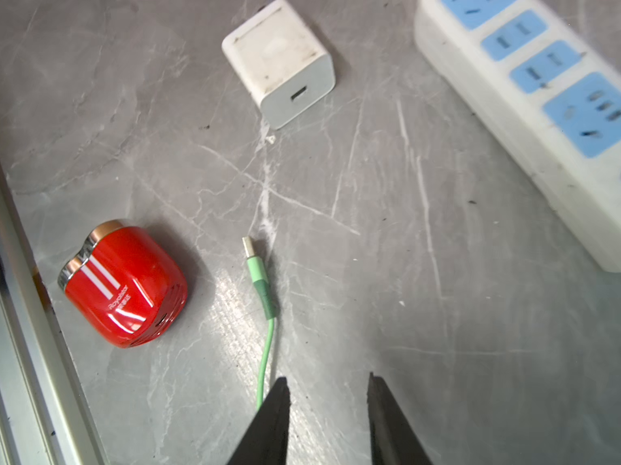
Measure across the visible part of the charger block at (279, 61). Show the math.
Physical size ≈ 5.2 cm
Edge pixels: (245, 87), (315, 36)
Size in pixels = √((315 − 245)² + (87 − 36)²) = 87 px
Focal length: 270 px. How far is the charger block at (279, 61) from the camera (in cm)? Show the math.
Distance = focal length × physical size / size in pixels = 270 × 5.2 / 87 = 16.1 cm
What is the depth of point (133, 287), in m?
0.16
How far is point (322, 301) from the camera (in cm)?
16.7
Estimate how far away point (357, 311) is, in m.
0.16
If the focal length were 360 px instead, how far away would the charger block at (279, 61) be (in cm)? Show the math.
Distance = focal length × physical size / size in pixels = 360 × 5.2 / 87 = 21.5 cm
